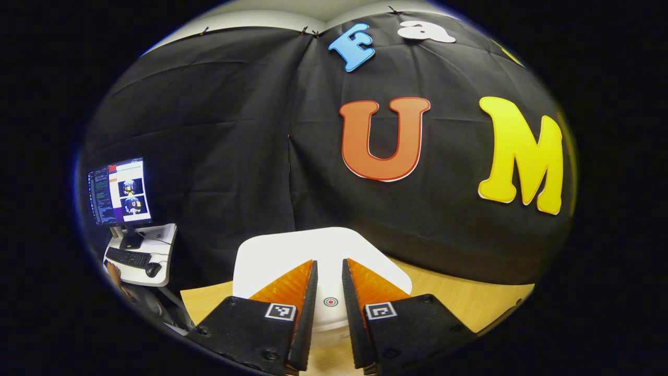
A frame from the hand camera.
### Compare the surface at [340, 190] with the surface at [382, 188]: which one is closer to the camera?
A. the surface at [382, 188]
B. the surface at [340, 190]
A.

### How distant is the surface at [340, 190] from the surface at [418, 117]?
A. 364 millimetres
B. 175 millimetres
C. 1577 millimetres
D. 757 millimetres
A.

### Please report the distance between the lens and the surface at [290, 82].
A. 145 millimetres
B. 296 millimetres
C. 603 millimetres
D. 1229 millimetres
C.

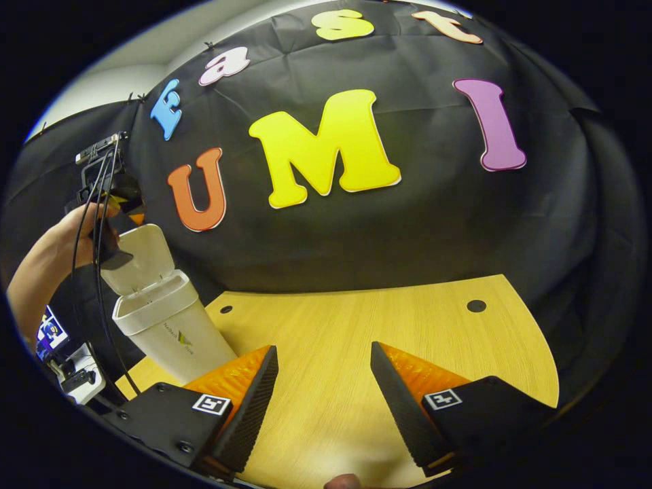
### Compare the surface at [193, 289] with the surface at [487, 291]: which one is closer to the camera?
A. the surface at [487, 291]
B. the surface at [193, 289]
B.

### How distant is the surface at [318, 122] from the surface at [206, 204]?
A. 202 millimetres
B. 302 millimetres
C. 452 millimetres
C.

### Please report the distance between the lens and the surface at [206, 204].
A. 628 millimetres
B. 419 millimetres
A.

